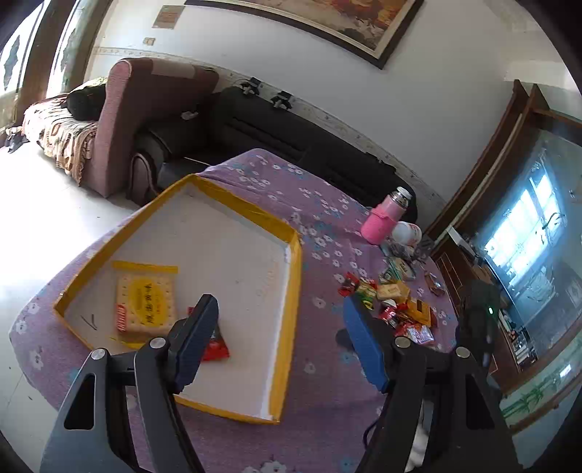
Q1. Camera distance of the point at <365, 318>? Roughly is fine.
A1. Approx. 0.09 m

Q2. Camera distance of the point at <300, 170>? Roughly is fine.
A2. Approx. 0.79 m

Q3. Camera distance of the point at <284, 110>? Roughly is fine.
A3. Approx. 1.50 m

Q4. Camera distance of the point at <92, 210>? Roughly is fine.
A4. Approx. 1.03 m

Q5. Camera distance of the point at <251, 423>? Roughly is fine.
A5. Approx. 0.17 m

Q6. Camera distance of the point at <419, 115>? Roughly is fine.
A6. Approx. 1.38 m

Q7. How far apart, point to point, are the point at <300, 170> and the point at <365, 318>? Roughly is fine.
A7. Approx. 0.75 m

